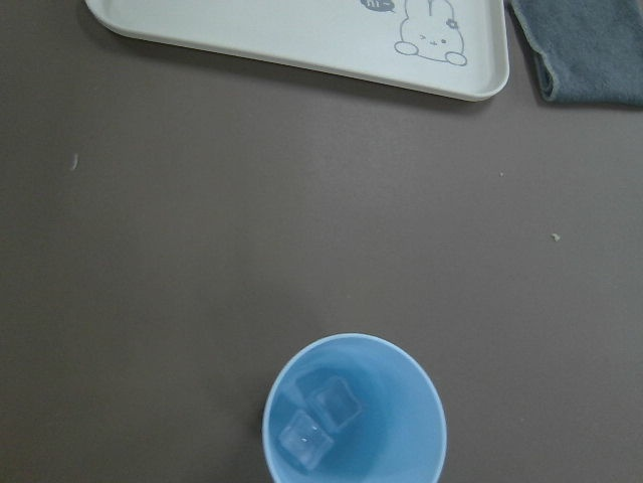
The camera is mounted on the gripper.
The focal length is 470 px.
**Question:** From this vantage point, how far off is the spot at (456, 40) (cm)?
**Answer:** 36.9 cm

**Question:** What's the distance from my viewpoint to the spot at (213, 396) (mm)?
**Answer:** 256 mm

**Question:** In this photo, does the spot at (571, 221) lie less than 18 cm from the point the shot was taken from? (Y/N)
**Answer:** N

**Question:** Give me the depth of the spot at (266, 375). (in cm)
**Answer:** 26.6 cm

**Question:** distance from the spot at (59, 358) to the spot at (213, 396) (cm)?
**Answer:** 8.3 cm

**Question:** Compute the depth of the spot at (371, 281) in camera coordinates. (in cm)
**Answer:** 29.6 cm

